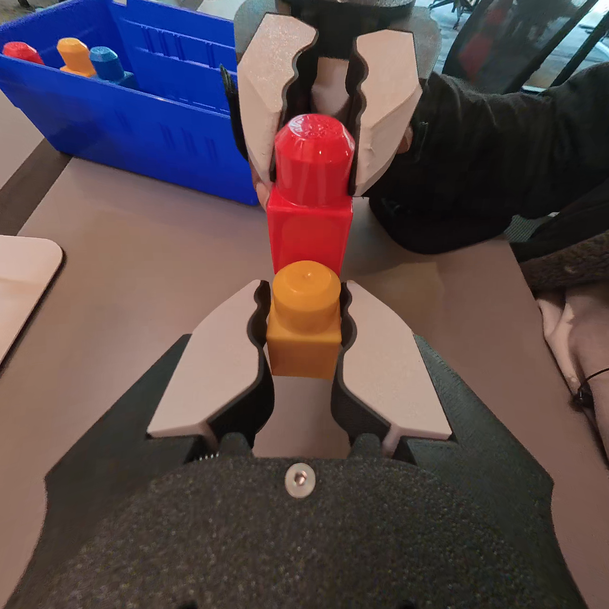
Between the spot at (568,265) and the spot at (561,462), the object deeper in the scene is the spot at (568,265).
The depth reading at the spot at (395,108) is nine centimetres.
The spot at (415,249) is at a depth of thirty centimetres.
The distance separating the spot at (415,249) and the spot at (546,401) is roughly nineteen centimetres.
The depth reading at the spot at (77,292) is twenty-four centimetres.
